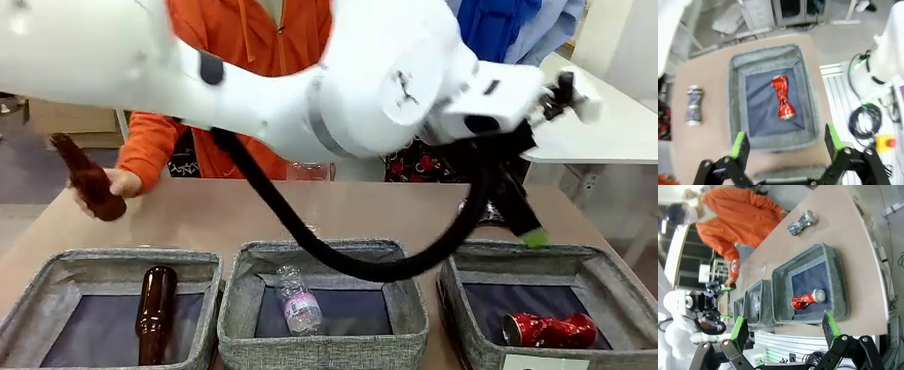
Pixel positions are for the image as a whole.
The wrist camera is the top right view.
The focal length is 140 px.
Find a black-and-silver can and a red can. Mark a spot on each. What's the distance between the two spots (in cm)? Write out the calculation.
Black-and-silver can: pixel (694, 105), depth ≈ 40.2 cm
Red can: pixel (781, 96), depth ≈ 37.3 cm
Gap across the image ≈ 29.1 cm
Depth gap = 40.2 - 37.3 = 2.9 cm
Straight-line distance = √(gap across the image² + depth gap²) = √(29.1² + 2.9²) = 29.2 cm
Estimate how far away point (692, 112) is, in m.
0.386
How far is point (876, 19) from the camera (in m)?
1.549
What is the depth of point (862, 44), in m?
1.422
